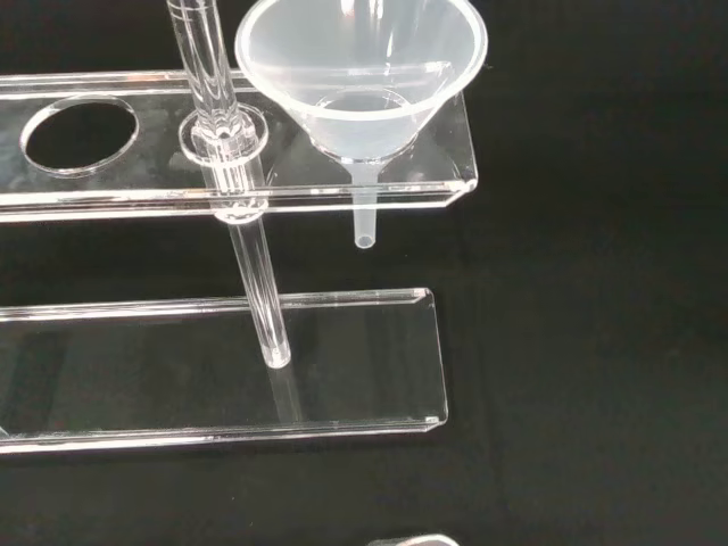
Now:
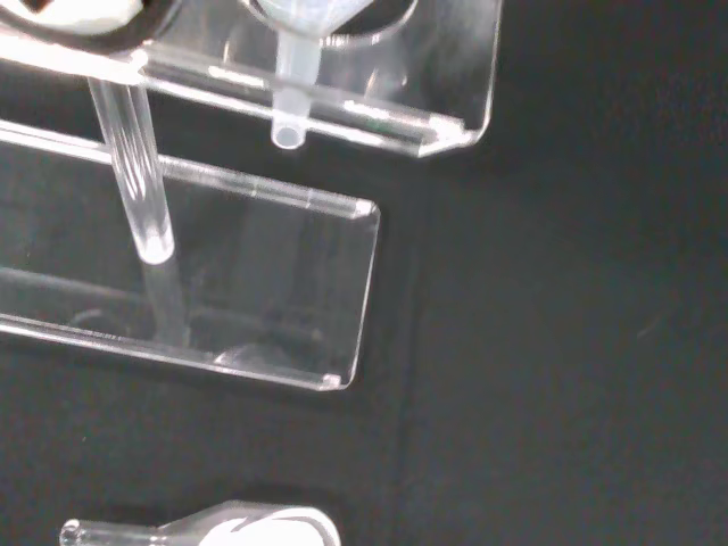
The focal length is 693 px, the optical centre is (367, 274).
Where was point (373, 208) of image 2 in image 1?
[427, 291]
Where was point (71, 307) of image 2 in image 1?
[225, 413]
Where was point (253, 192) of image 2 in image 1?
[335, 304]
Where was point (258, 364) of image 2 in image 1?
[371, 423]
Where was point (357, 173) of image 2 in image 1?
[409, 271]
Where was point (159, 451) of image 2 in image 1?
[314, 502]
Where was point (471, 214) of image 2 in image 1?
[505, 278]
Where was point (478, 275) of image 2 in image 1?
[523, 321]
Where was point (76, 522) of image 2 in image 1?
out of view
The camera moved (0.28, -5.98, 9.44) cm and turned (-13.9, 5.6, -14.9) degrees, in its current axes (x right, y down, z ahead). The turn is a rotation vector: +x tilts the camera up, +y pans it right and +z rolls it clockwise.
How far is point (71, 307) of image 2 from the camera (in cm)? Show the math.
Match in image 1: (225, 413)
Lens distortion: small
Corrected for the turn = (225, 413) rotated by (13.9, -5.6, 14.9) degrees = (146, 196)
Parallax in y = 196 - 307 = -111 px
Pixels from centre = 196 - 274 = -78 px
Depth = (focal length · move down - pixels from centre · move ahead) / parallax = (693 · (-5.98) - (-78) · 9.44) / (-111) = (-4144.14 - (-736.32)) / (-111) = -3407.82 / (-111) = 30.7 cm
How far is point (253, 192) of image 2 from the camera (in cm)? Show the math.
Match in image 1: (335, 304)
Lens distortion: small
Corrected for the turn = (335, 304) rotated by (13.9, -5.6, 14.9) degrees = (281, 117)
Parallax in y = 117 - 192 = -75 px
Pixels from centre = 117 - 274 = -157 px
Depth = (focal length · move down - pixels from centre · move ahead) / parallax = (693 · (-5.98) - (-157) · 9.44) / (-75) = (-4144.14 - (-1482.08)) / (-75) = -2662.06 / (-75) = 35.5 cm
